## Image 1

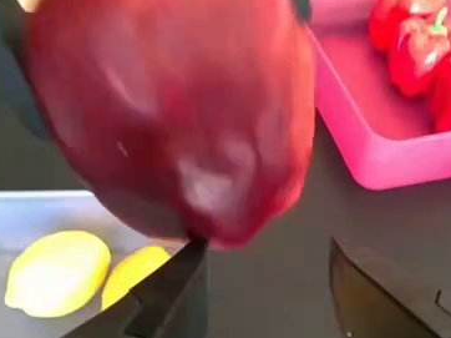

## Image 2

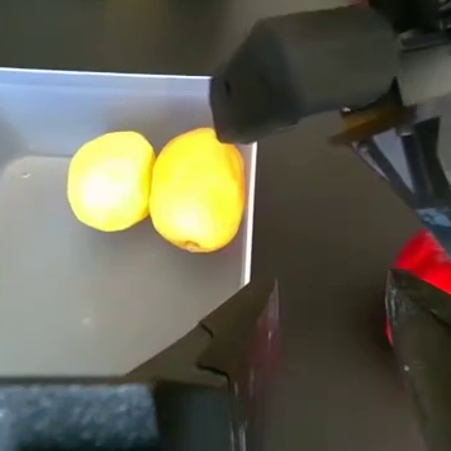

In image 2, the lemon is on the left.
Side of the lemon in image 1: left.
